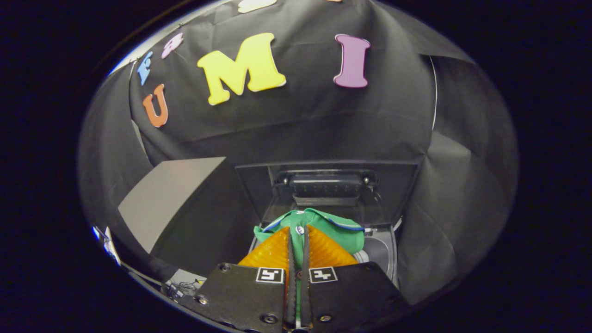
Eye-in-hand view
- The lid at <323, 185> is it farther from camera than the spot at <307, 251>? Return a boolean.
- true
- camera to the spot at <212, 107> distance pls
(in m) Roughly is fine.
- 0.54 m
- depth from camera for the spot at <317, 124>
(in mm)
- 606 mm
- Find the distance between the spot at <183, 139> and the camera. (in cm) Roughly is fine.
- 66 cm
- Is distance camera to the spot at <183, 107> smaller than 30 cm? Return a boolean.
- false
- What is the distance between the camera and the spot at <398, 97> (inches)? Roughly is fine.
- 17 in
